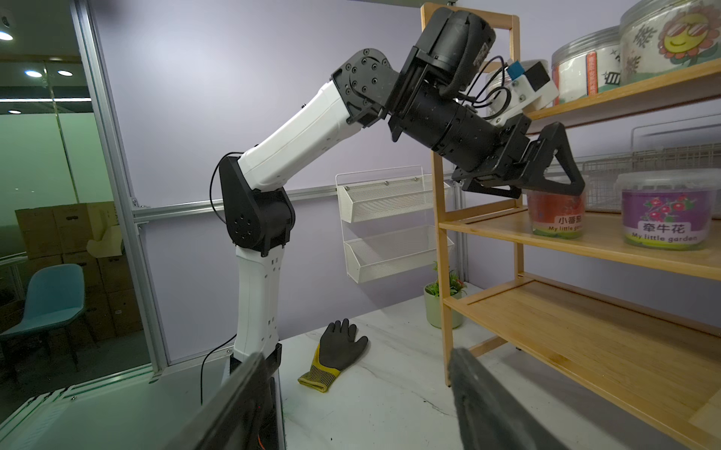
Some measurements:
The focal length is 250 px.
- depth reading for the seed container near 558,217: 31.1 centimeters
- range the seed container near 558,217 to the spot at 258,78: 74.9 centimeters
- the spot at 283,351 camera depth: 69.9 centimeters
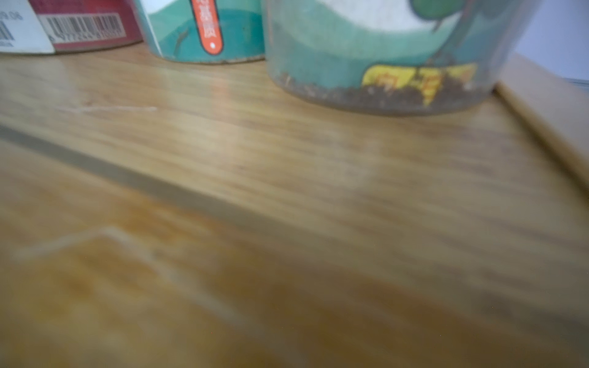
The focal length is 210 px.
- depth reading for the spot at 219,56: 9.2 centimeters
- range the spot at 260,84 to the spot at 389,46: 4.3 centimeters
- the spot at 245,32 camera depth: 9.0 centimeters
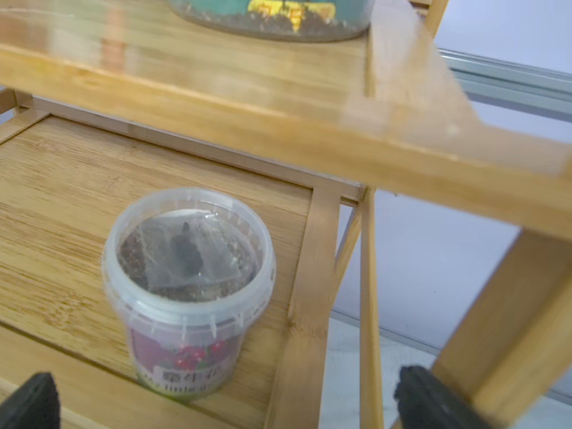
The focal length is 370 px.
- depth reading for the spot at 500,313: 8.7 centimeters
- range the spot at 554,318 to the spot at 192,334: 9.9 centimeters
- the spot at 109,385 camera depth: 16.0 centimeters
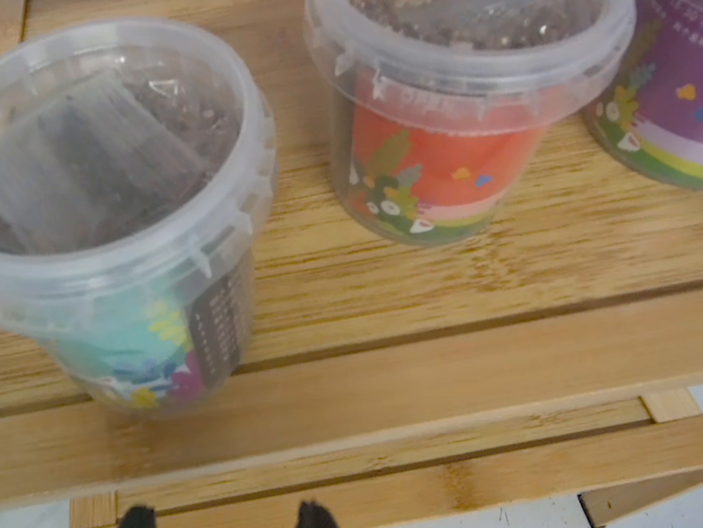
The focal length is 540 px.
- depth reading for the red tub near 451,85: 11.7 centimeters
- range the red tub near 451,85 to the bamboo shelf near 392,395: 6.9 centimeters
- the bamboo shelf near 392,395 camera depth: 14.1 centimeters
